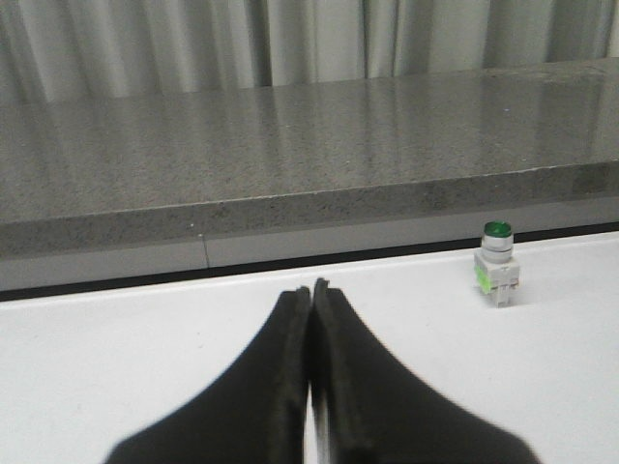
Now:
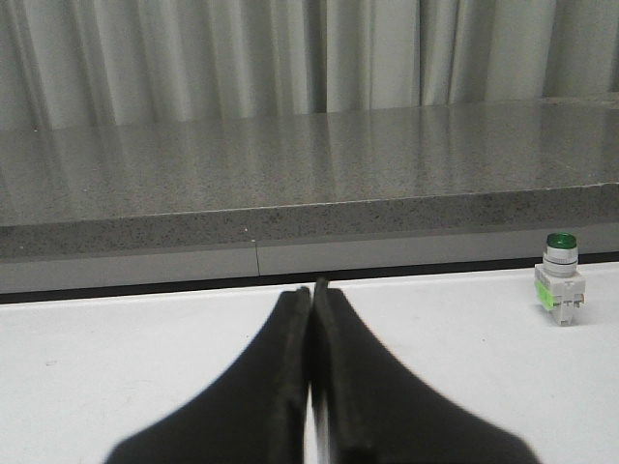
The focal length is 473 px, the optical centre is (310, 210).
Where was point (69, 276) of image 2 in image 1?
[4, 280]
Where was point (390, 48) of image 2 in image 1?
[334, 19]
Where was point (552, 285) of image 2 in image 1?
[490, 271]
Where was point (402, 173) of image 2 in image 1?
[348, 159]
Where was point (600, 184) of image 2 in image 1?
[534, 168]
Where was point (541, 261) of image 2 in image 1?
[478, 245]
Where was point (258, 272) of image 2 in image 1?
[205, 264]
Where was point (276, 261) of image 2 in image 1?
[224, 254]
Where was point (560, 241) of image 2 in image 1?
[497, 230]
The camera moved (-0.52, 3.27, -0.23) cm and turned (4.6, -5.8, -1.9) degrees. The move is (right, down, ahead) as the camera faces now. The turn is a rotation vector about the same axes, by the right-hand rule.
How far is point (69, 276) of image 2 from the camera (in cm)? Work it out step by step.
In image 1: (4, 280)
Lens distortion: small
With the camera's turn undone = (4, 280) rotated by (-4.6, 5.8, 1.9) degrees = (62, 305)
Disparity in y = 305 - 276 = 29 px
Pixels from centre = 305 - 210 = 95 px
Depth = (focal length * move down - pixels from centre * move ahead) / disparity = (473 * 3.27 - 95 * (-0.23)) / 29 = (1546.71 - (-21.85)) / 29 = 1568.56 / 29 = 54.1 cm
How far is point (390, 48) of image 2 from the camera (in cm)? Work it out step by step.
In image 1: (334, 19)
Lens distortion: small
With the camera's turn undone = (334, 19) rotated by (-4.6, 5.8, 1.9) degrees = (387, 62)
Disparity in y = 62 - 48 = 14 px
Pixels from centre = 62 - 210 = -148 px
Depth = (focal length * move down - pixels from centre * move ahead) / disparity = (473 * 3.27 - (-148) * (-0.23)) / 14 = (1546.71 - 34.04) / 14 = 1512.67 / 14 = 108.0 cm
